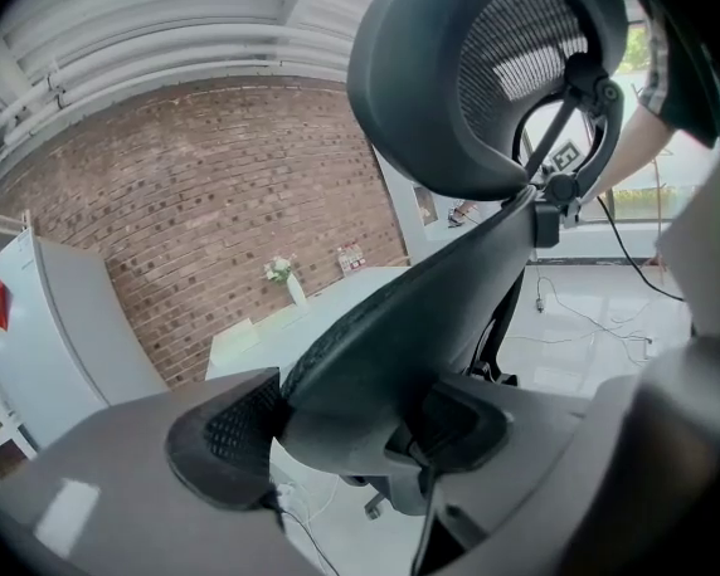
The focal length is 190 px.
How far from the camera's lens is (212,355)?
2.379ft

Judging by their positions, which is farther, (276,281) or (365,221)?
(365,221)

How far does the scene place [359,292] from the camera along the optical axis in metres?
1.098

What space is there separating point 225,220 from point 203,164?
407 mm

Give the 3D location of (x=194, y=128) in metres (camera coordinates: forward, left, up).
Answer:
(0.713, 1.043, 1.011)

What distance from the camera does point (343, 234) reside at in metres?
1.468

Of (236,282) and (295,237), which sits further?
(295,237)

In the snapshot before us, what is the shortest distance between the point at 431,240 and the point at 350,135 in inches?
48.31

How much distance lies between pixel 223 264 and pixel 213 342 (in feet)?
1.502

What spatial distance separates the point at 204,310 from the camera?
2.987ft

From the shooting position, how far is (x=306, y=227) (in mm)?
1275

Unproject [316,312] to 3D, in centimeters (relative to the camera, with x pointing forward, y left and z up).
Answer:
(100.2, 23.3, -13.4)

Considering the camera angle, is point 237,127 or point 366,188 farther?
point 366,188

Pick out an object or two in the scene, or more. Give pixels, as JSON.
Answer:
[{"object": "mesh backrest", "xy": [451, 274]}, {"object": "headrest", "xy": [487, 73]}]

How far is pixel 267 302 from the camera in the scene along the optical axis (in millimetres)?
1147

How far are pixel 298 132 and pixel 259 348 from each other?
1529 mm

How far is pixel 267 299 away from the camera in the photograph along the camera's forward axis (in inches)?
45.11

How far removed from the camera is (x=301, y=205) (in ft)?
4.063
